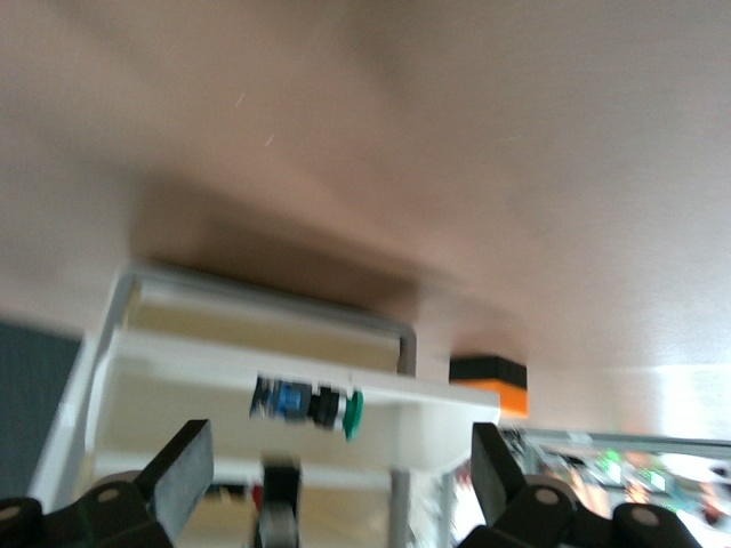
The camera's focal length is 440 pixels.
What distance separates point (146,297) from point (692,130) in millimetres? A rough figure will do. Write numbers in words.
Answer: Three hundred seventy-seven millimetres
Give the pixel coordinates of a button.
Answer: (308,405)
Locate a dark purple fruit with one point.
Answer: Dark purple fruit not visible
How far does point (104,484) lie from the point of view of this shot in millimetres? A rough figure will do. Write numbers in words.
Answer: One hundred ten millimetres
